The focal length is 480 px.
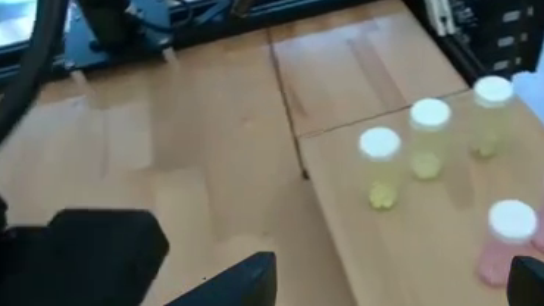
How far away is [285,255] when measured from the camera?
0.387 meters

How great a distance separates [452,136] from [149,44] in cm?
38.9

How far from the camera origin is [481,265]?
28.4 centimetres

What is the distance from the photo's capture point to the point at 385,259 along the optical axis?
0.313m

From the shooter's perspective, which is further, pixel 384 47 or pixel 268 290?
pixel 384 47

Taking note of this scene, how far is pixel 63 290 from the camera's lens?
0.177 metres

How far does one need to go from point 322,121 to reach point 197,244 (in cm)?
17.6

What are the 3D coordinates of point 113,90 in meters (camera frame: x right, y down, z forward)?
(-0.180, -0.071, 0.599)

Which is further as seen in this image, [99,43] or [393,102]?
[99,43]

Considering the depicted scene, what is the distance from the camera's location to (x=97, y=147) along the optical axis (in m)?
0.530

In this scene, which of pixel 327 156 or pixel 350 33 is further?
pixel 350 33

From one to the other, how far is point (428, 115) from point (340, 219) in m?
0.098

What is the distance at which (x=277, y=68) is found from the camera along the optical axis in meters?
0.571

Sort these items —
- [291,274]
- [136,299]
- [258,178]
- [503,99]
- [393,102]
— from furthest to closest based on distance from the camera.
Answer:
[393,102]
[258,178]
[291,274]
[503,99]
[136,299]

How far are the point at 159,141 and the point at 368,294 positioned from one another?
30.0 centimetres

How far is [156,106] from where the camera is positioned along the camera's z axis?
561 mm

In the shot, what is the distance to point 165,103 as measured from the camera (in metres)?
0.562

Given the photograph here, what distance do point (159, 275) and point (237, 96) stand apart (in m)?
0.226

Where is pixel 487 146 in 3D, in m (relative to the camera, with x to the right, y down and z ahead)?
(0.165, -0.006, 0.347)

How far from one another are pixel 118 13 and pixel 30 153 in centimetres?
18.4

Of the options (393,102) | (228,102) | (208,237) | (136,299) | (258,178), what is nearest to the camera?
(136,299)

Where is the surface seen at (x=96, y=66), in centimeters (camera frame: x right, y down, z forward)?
(-20.2, -9.9, 61.0)

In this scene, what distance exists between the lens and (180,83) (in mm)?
585
